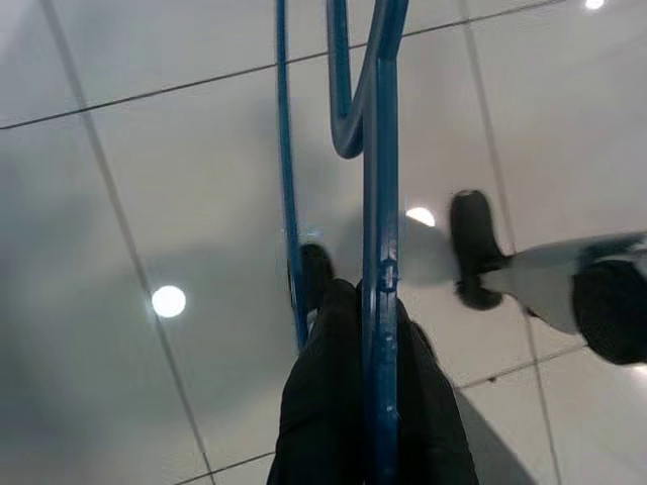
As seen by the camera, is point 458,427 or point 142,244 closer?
point 458,427

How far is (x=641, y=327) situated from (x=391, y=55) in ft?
1.149

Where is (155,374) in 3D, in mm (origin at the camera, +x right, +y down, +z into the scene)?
(-267, 209, 638)

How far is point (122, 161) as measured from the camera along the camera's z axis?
605mm

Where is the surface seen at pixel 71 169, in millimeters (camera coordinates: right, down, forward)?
(-374, -107, 596)

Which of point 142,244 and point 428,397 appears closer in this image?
point 428,397

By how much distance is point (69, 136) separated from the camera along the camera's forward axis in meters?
0.591

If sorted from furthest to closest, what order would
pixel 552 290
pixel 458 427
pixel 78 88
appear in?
pixel 78 88 > pixel 552 290 > pixel 458 427

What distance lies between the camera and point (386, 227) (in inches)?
2.62

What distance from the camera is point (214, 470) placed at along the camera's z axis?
2.175ft

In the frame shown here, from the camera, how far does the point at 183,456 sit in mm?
656

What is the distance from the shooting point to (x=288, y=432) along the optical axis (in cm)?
6.5

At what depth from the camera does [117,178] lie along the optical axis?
0.607 metres

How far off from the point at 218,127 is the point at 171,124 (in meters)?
0.070

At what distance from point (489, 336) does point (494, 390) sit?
0.325 feet

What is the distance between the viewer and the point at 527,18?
2.177 ft

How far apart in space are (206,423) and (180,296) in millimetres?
213

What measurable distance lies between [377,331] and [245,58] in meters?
0.631

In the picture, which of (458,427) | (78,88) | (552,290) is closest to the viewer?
(458,427)

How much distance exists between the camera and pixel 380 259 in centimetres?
6.6

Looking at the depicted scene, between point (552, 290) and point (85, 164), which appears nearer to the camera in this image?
point (552, 290)

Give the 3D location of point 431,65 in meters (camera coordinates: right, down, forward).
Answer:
(0.169, -0.283, 0.647)

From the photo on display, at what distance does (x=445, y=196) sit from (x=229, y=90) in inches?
14.92
